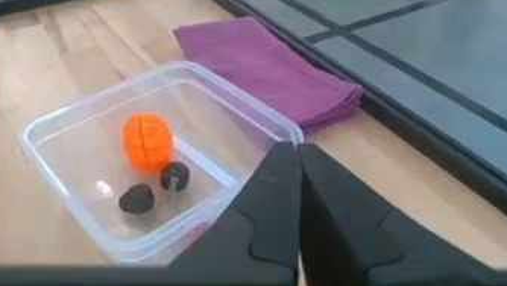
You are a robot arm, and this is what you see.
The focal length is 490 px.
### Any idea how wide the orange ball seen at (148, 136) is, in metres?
Close to 0.041 metres.

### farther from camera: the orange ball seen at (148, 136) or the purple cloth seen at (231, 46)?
That's the purple cloth.

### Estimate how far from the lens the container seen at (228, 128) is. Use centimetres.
The depth is 45.1 centimetres.

